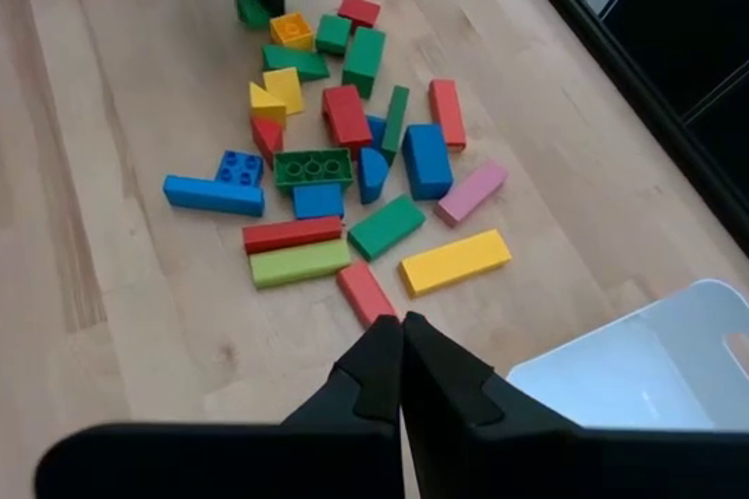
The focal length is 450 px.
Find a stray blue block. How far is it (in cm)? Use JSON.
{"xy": [193, 193], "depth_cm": 34.7}
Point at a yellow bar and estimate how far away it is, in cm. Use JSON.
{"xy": [433, 269], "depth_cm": 35.6}
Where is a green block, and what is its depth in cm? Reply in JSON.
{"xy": [400, 216], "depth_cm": 37.2}
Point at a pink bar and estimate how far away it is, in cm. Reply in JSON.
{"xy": [476, 187], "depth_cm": 39.3}
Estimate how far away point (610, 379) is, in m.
0.349
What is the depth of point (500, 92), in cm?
46.0
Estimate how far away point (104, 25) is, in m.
0.432
